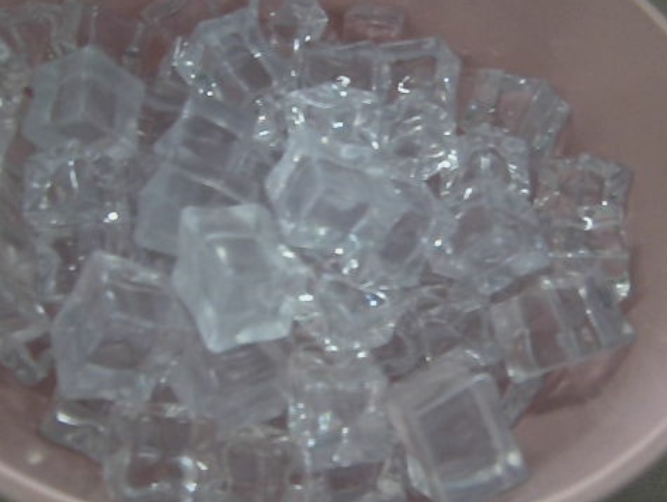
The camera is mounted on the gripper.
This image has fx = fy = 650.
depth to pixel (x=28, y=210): 16 cm
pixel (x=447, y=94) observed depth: 20 cm
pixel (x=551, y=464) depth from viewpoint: 13 cm
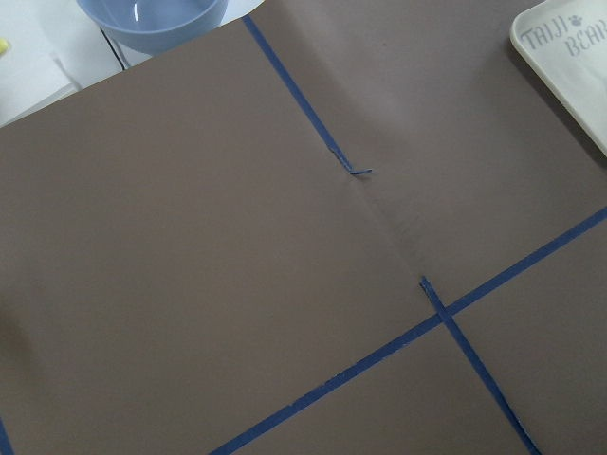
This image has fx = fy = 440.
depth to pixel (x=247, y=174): 46 cm
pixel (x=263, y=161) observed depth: 46 cm
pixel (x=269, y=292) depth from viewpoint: 43 cm
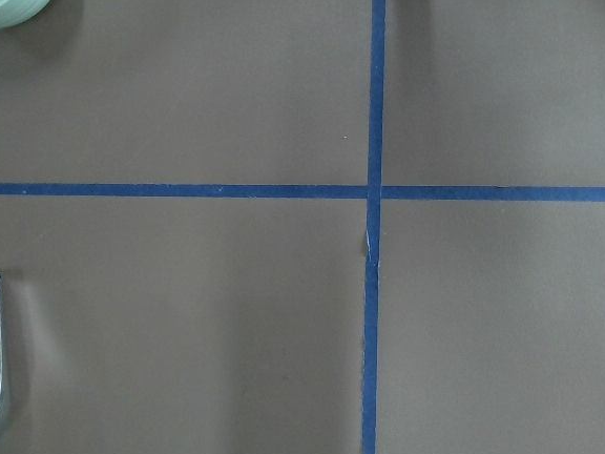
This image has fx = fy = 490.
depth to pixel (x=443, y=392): 34 cm
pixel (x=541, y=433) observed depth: 33 cm
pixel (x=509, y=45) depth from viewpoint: 35 cm
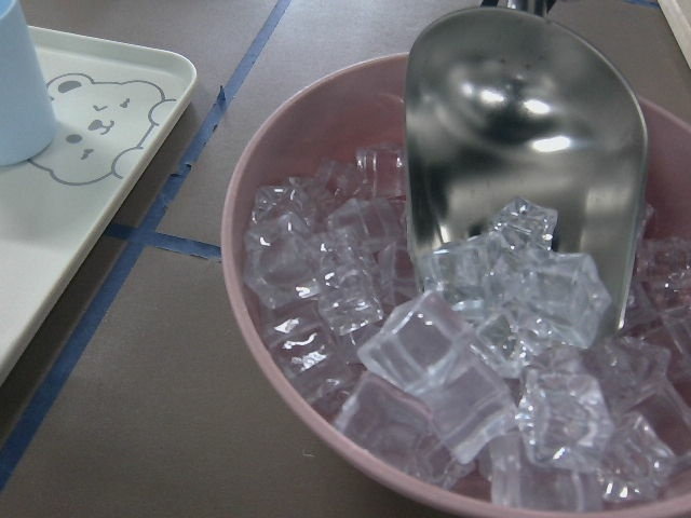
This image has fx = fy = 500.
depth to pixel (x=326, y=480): 21 cm
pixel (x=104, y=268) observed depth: 26 cm
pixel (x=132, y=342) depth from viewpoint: 24 cm
